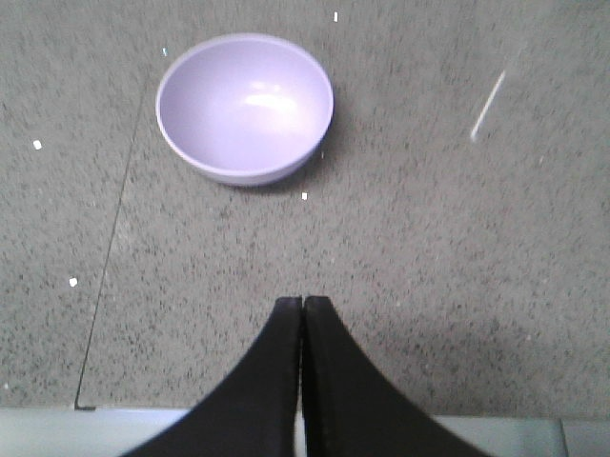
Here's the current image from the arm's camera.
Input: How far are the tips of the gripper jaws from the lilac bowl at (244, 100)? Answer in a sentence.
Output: Right now, the lilac bowl at (244, 100) is 0.319 m from the gripper tips.
